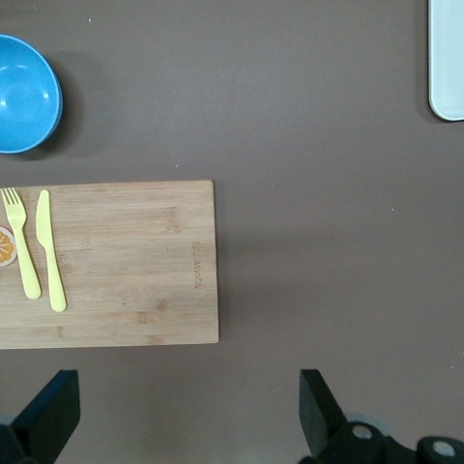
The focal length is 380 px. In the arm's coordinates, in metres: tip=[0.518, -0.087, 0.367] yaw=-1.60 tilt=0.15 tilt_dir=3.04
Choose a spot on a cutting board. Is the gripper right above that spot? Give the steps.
Cutting board: at (134, 242)
Where the gripper would land: (209, 220)
Gap right in the image ~ -0.104 m
Gap up in the image ~ -0.029 m
Image right, in the arm's axes = (cos(yaw), sin(yaw)) = (cos(-1.60), sin(-1.60)) = (-0.029, -1.000)
Image up, in the arm's axes = (-sin(yaw), cos(yaw)) = (1.000, -0.029)
Move = gap right * image right + gap up * image up = -0.104 * (-0.029, -1.000) + (-0.029) * (1.000, -0.029) = (-0.026, 0.105) m
Target = tip + move = (0.518, -0.087) + (-0.026, 0.105) = (0.492, 0.018) m
Length of the move = sqrt((-0.026)**2 + 0.105**2) = 0.108 m
Lined up (within 0.02 m)? 0.108 >= 0.02, so no
